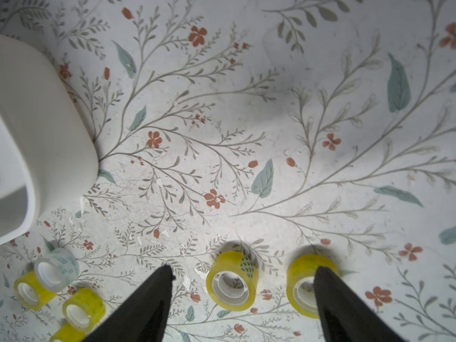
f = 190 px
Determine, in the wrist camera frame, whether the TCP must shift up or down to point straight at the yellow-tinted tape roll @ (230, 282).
Down
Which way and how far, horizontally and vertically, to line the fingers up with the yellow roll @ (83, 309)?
8.0 inches left and 6.6 inches down
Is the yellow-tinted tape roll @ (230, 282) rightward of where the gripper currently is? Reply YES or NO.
NO
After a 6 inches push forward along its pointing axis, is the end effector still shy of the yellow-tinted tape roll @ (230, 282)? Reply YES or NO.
NO
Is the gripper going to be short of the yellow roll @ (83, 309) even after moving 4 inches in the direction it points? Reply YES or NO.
NO
